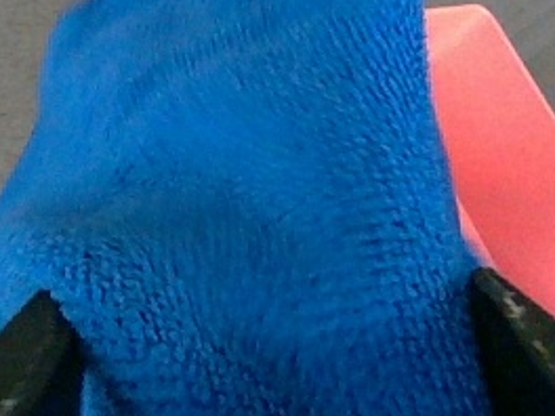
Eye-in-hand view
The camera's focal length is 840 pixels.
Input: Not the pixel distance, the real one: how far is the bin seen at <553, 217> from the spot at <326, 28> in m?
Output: Approx. 0.562 meters.
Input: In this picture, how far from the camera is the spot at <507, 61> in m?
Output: Approx. 0.654 meters.
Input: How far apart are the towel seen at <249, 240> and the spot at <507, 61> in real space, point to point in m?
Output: Approx. 0.591 meters.
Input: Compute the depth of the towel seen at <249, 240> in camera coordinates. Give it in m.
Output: Approx. 0.102 meters.
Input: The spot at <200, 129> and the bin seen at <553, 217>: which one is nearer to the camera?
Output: The spot at <200, 129>.
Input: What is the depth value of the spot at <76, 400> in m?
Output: Approx. 0.095 meters.
